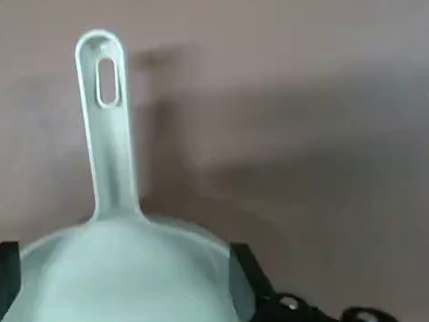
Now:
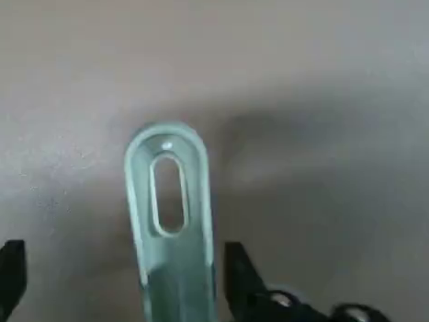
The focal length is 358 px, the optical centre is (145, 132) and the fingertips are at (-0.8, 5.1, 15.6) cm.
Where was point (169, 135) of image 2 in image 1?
[106, 41]
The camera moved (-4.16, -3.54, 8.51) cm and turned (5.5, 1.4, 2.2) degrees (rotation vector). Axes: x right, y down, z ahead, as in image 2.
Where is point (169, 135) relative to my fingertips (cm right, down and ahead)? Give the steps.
Same point in image 1: (106, 41)
Lens distortion: small
With the camera's turn undone = (106, 41) rotated by (-5.5, -1.4, -2.2) degrees = (95, 78)
Shift in x = 95 - 169 = -74 px
Pixels from centre = 95 - 145 = -50 px
Depth = (focal length · move right - pixels from centre · move ahead) / shift = (358 · (-4.16) - (-50) · 8.51) / (-74) = (-1489.28 - (-425.5)) / (-74) = -1063.78 / (-74) = 14.4 cm
Right of the camera = (x - centre x) · depth / focal length = (169 - 145) · 14.4 / 358 = 1.0 cm
Down from the camera = (y - centre y) · depth / focal length = (135 - 132) · 14.4 / 358 = 0.1 cm
Offset = (right, down, depth) - fingertips = (1.0, 0.1, 14.4) - (-0.8, 5.1, 15.6) = (1.8, -5.0, -1.2) cm
Between the fingers? no
